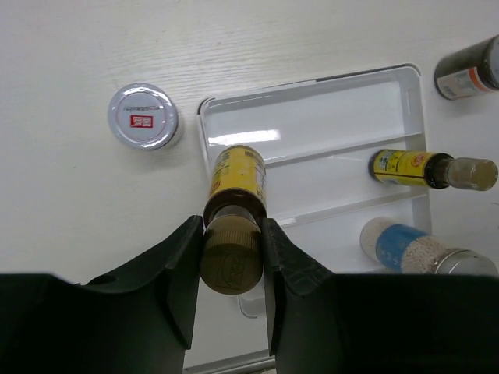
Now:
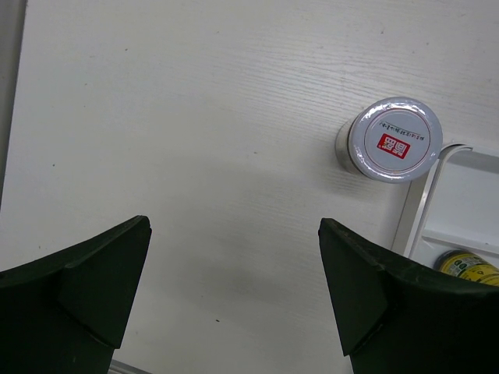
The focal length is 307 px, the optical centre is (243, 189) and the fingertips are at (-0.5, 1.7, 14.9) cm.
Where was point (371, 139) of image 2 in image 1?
[124, 123]
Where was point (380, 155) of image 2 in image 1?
[135, 132]
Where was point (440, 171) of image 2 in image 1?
[203, 123]
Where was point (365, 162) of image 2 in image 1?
[129, 141]
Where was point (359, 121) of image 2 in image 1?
[109, 113]
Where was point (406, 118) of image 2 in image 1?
[140, 98]
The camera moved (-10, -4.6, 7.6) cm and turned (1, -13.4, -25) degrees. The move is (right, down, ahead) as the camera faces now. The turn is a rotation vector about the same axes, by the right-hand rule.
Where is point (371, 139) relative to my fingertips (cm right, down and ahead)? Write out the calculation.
Match in image 1: (124, 123)
Lens distortion: small
Corrected for the turn = (124, 123) rotated by (-1, 13.4, 25) degrees = (234, 105)
Parallax in x = 234 - 371 = -137 px
Pixels from centre = 234 - 243 = -9 px
Depth = (focal length * move right - pixels from centre * move ahead) / parallax = (307 * (-10) - (-9) * 7.6) / (-137) = (-3070 - (-68.4)) / (-137) = -3001.6 / (-137) = 21.9 cm
Right of the camera: about 9.2 cm
Down from the camera: about -3.7 cm
From the fingertips = (right, down, depth) - fingertips = (9.2, -3.7, 21.9) - (-0.5, 1.7, 14.9) = (9.7, -5.4, 7.0) cm
Would the fingertips close on that exact spot? no
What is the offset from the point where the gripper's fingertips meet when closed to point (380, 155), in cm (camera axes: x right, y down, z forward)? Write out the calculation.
Match in image 1: (135, 132)
Lens distortion: small
Corrected for the turn = (135, 132) rotated by (-1, 13.4, 25) degrees = (240, 116)
Parallax in x = 240 - 380 = -140 px
Pixels from centre = 240 - 243 = -3 px
Depth = (focal length * move right - pixels from centre * move ahead) / parallax = (307 * (-10) - (-3) * 7.6) / (-140) = (-3070 - (-22.8)) / (-140) = -3047.2 / (-140) = 21.8 cm
Right of the camera = (x - centre x) * depth / focal length = (380 - 243) * 21.8 / 307 = 9.7 cm
Down from the camera = (y - centre y) * depth / focal length = (155 - 189) * 21.8 / 307 = -2.4 cm
From the fingertips = (right, down, depth) - fingertips = (9.7, -2.4, 21.8) - (-0.5, 1.7, 14.9) = (10.2, -4.1, 6.9) cm
Would the fingertips close on that exact spot? no
